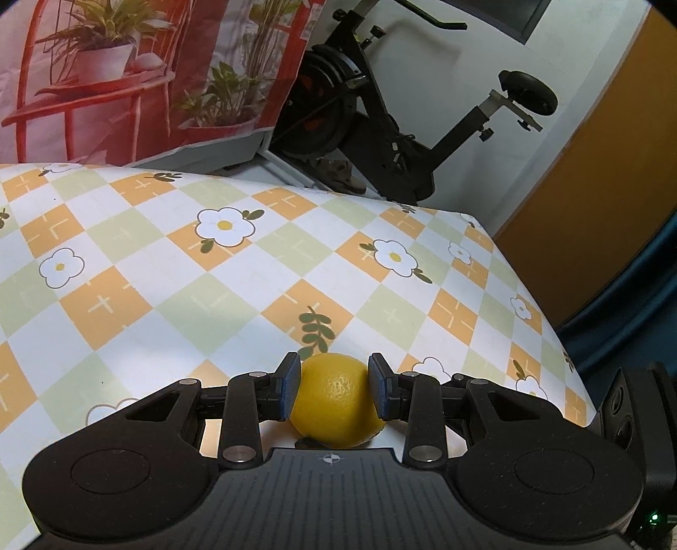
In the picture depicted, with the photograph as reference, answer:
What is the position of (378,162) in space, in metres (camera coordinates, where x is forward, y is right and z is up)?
(1.082, 0.169, 0.447)

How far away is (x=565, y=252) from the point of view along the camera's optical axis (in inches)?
24.18

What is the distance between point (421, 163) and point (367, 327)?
2.951 ft

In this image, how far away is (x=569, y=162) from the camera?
520 mm

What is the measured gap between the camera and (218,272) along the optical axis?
234 mm

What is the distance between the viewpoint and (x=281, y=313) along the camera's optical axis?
0.232 metres

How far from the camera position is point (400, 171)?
102.5cm

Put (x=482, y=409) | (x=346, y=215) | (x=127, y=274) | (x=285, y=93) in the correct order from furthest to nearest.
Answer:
(x=285, y=93)
(x=346, y=215)
(x=127, y=274)
(x=482, y=409)

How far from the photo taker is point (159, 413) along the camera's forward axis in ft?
0.264

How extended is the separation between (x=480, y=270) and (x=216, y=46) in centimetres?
82.7

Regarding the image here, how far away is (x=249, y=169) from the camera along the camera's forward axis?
1.148 metres

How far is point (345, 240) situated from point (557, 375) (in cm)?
30.6

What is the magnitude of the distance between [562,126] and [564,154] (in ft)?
1.870

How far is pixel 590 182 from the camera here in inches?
19.91

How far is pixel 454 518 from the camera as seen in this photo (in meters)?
0.040

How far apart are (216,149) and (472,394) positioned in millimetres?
1061

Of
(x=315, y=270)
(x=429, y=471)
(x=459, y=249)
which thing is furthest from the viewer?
(x=459, y=249)

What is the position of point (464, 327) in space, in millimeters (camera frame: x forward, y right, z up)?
(298, 133, -41)

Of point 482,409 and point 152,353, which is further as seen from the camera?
point 152,353

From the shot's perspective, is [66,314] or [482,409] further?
[66,314]

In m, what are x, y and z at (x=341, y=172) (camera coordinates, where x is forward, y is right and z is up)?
(1.225, 0.037, 0.459)

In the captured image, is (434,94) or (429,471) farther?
(434,94)

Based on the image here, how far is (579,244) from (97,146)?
1.172m
